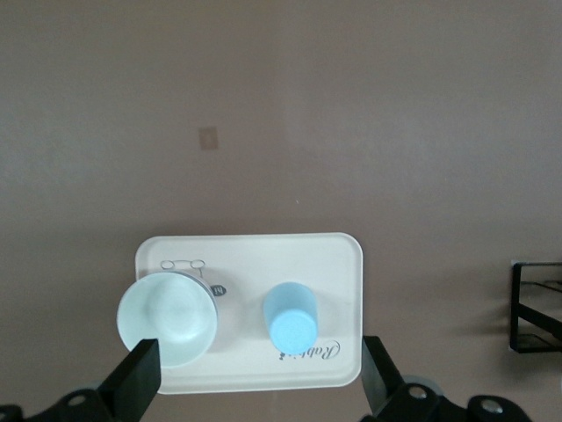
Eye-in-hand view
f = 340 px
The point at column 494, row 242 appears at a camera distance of 48.5 cm.
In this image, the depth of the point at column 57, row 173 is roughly 44.5 cm.
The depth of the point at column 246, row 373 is 47.9 cm.
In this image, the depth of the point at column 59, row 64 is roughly 43.4 cm.
